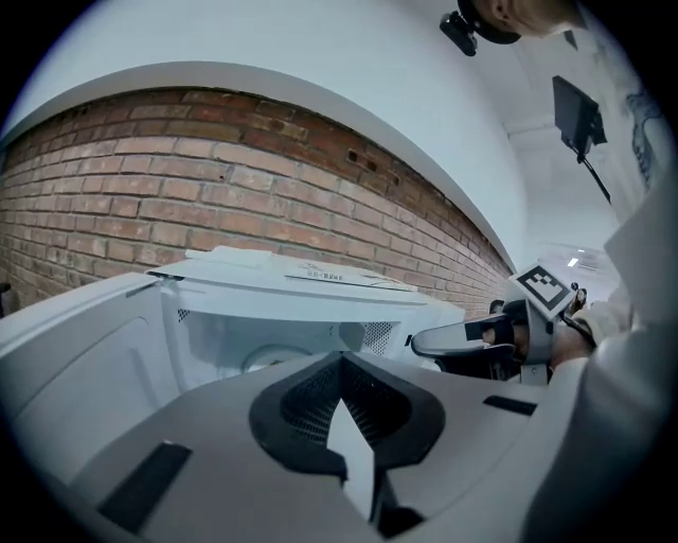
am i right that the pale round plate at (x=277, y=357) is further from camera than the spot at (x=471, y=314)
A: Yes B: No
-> B
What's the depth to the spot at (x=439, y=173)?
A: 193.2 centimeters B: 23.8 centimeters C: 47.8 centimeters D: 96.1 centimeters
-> C
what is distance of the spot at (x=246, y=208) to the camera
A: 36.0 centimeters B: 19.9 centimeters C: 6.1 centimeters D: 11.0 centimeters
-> A
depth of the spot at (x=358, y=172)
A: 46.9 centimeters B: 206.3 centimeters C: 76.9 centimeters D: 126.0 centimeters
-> A
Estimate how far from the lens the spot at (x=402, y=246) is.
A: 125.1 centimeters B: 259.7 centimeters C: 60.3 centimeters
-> C
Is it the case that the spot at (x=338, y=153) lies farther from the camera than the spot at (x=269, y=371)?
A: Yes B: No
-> A
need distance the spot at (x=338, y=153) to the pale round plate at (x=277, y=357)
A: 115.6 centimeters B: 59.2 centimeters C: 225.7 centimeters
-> B
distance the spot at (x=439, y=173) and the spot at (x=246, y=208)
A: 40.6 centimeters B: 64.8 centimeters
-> B
